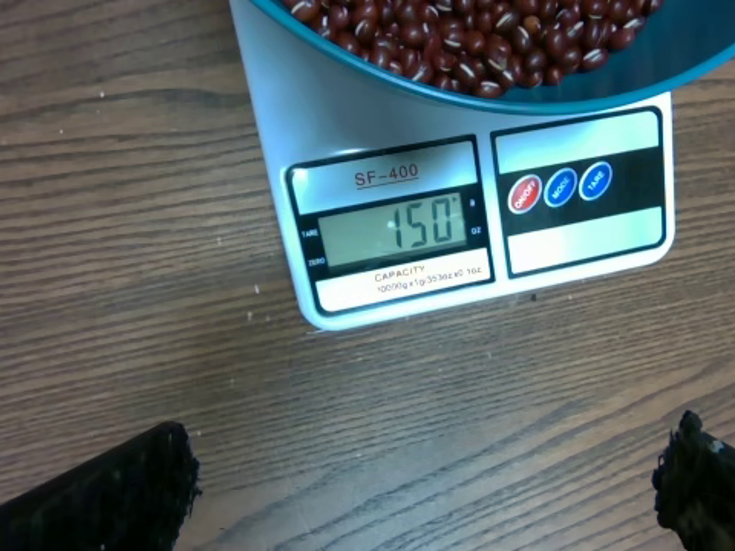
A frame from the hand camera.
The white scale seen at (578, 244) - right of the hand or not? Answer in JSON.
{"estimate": true}
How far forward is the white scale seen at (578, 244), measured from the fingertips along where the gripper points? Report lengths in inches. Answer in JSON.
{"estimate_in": 4}
